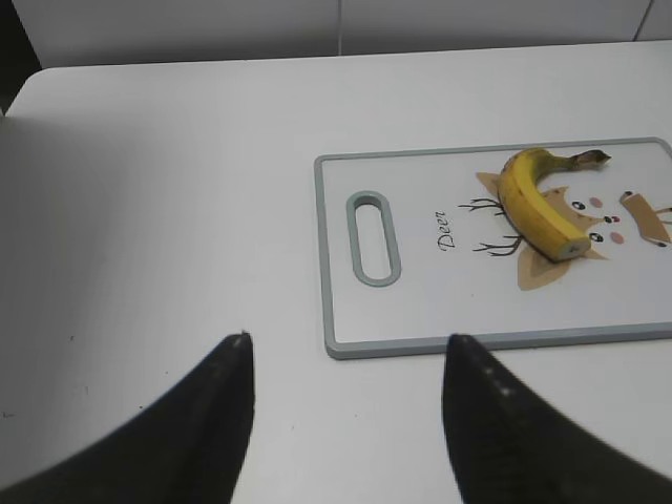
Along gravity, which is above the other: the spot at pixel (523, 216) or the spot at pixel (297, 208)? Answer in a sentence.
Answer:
It's the spot at pixel (523, 216).
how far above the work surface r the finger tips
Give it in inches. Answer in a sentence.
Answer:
The drop is 9.5 inches.
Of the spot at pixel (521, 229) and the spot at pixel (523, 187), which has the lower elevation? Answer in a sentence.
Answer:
It's the spot at pixel (521, 229).
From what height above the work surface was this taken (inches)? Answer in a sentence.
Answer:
The camera is at 13.8 inches.
